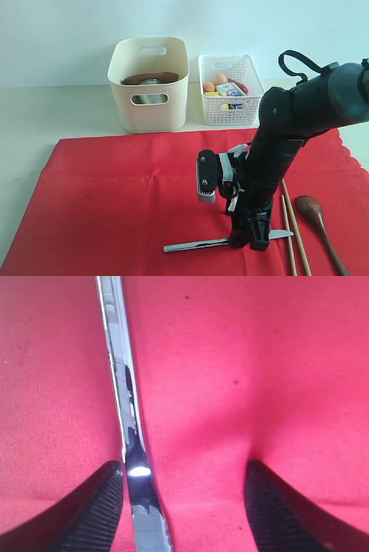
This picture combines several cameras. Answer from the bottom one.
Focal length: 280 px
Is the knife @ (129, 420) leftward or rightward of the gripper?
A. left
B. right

A

